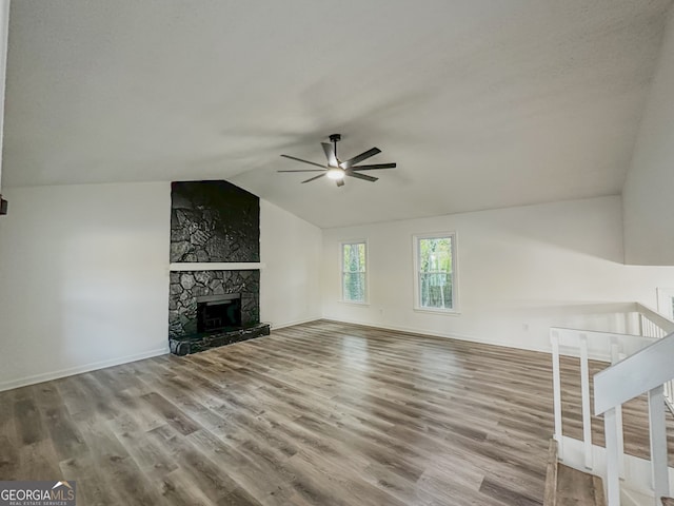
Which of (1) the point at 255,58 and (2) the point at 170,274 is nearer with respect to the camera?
(1) the point at 255,58

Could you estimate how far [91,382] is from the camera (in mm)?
3916

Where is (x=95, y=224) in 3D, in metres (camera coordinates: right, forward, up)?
(-3.49, 4.46, 0.42)

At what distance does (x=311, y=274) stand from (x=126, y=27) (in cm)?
652

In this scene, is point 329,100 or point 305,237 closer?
point 329,100

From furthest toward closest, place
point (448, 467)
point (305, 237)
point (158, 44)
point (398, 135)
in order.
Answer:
point (305, 237), point (398, 135), point (448, 467), point (158, 44)

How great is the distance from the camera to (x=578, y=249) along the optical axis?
4.68 metres

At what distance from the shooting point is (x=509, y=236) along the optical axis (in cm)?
528

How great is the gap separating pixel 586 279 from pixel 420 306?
273 centimetres

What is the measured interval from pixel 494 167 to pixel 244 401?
426cm

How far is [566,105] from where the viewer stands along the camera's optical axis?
2.89 meters

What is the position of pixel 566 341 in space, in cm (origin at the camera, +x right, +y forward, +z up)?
(170, 229, -65)

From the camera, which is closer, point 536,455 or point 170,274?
point 536,455

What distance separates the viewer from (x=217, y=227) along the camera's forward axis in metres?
5.98

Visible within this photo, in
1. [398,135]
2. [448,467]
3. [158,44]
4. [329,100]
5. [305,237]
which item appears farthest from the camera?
[305,237]

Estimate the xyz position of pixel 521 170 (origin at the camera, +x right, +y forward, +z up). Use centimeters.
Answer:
(248, 414, 111)

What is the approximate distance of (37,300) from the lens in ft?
12.9

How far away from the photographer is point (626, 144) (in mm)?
3398

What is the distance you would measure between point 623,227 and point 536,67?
3.28 meters

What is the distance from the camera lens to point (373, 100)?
2.91 metres

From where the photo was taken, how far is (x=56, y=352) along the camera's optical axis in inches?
160

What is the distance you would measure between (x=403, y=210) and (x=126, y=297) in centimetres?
497

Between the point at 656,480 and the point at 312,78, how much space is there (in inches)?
112
